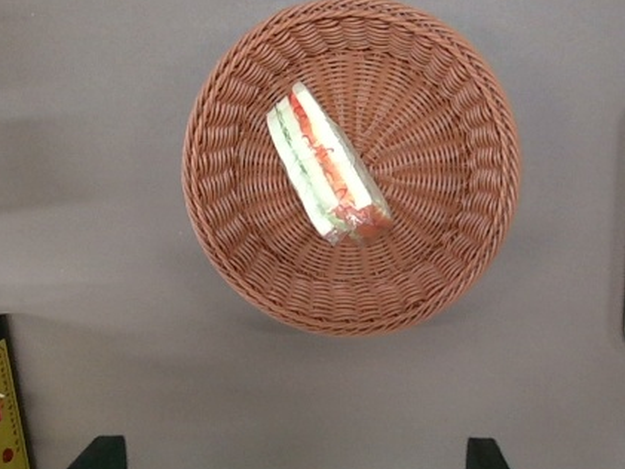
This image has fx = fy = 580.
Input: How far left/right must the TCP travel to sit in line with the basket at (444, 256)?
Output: 10.9 cm right
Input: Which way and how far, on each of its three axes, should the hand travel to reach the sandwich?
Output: 0.1 cm right / 7.8 cm up / 30.6 cm forward
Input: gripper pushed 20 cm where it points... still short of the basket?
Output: yes
